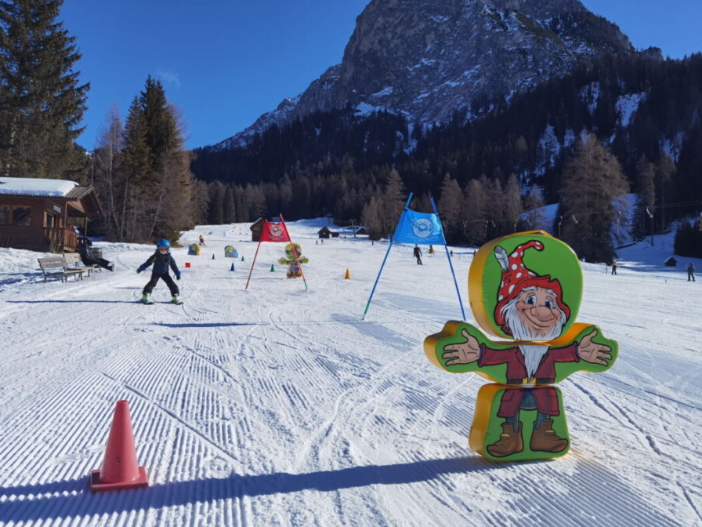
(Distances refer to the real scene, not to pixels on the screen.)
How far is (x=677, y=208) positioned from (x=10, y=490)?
3549 inches

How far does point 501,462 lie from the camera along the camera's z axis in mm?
3364

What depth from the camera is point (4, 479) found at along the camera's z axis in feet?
9.14

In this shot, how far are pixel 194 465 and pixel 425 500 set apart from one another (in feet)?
5.54

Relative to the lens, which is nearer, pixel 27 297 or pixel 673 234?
pixel 27 297

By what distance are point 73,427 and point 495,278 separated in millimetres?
3866

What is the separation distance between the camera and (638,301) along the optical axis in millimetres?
14263

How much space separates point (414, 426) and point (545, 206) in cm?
8557

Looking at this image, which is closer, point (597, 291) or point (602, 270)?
point (597, 291)

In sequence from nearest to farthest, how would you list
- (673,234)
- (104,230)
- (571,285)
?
1. (571,285)
2. (104,230)
3. (673,234)

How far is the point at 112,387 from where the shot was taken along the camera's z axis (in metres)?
4.83

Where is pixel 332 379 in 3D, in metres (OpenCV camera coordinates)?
(-0.24, 1.49, 5.39)

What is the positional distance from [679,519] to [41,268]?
56.3 feet

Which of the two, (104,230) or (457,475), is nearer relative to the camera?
(457,475)

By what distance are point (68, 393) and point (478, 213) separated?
68204 millimetres

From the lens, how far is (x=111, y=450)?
9.16ft

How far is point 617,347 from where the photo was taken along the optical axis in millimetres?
3561

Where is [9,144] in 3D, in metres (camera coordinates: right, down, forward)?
(-21.29, -7.36, 26.10)

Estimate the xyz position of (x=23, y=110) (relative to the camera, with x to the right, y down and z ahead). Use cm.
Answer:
(-2062, -960, 2646)

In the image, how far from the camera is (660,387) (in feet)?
18.0

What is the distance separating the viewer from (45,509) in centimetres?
249

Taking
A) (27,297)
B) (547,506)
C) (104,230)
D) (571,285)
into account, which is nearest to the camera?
(547,506)

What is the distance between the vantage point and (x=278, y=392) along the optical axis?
15.9ft
